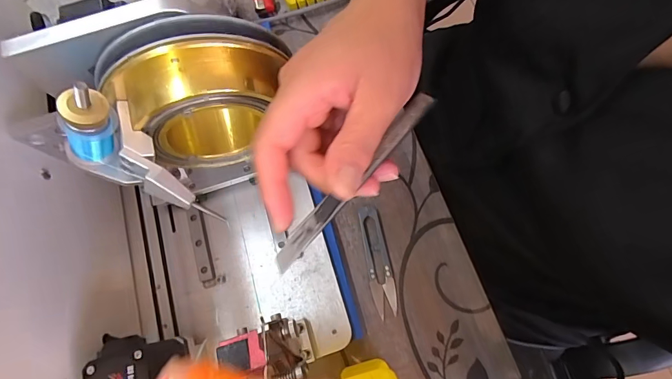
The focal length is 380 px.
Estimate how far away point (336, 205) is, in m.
0.210
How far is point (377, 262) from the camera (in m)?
0.353
